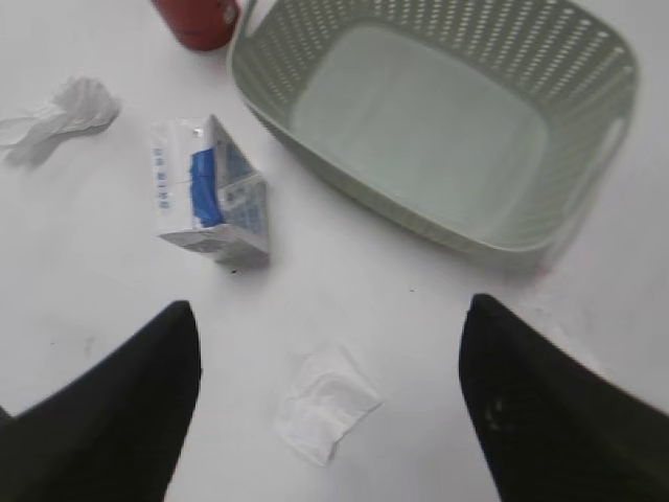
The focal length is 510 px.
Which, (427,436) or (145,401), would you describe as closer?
(145,401)

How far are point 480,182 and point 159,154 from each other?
209 millimetres

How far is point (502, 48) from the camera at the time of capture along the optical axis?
13.64 inches

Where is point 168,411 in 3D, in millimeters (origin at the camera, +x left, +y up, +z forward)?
(33, -35, 102)

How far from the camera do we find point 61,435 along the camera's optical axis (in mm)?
70

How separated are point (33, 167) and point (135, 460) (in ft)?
1.190

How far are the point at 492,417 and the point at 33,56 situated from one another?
43.7cm

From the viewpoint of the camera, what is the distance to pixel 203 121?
0.278 m

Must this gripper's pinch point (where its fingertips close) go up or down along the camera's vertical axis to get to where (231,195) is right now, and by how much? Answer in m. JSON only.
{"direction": "up", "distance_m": 0.046}

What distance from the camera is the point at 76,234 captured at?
370 millimetres

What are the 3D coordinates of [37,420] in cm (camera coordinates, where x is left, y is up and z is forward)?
(4.3, -2.7, 7.3)

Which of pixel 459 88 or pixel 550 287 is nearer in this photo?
pixel 550 287

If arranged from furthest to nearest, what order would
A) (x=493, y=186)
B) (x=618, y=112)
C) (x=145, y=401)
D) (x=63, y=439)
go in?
(x=493, y=186) > (x=618, y=112) > (x=145, y=401) > (x=63, y=439)

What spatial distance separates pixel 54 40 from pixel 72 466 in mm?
426

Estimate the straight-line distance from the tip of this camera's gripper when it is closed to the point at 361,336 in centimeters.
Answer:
20.7

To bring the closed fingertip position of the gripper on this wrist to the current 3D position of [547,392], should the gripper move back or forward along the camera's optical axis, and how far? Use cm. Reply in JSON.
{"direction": "back", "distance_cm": 4.1}

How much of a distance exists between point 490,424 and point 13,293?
14.49 inches

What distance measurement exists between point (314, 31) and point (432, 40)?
0.283 feet

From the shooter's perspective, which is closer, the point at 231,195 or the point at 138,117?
the point at 231,195

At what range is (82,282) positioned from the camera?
0.362m

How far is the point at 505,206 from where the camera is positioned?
34.9 cm

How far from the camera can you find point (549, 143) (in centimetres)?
35.1

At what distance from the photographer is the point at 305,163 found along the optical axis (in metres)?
0.331

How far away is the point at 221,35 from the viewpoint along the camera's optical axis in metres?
0.381

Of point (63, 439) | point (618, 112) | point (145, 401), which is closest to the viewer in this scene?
point (63, 439)

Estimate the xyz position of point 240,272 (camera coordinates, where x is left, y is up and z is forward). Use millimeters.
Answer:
(65, -28, 349)

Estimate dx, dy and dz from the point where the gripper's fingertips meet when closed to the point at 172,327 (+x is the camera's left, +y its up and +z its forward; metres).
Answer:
(0.032, 0.006, -0.018)
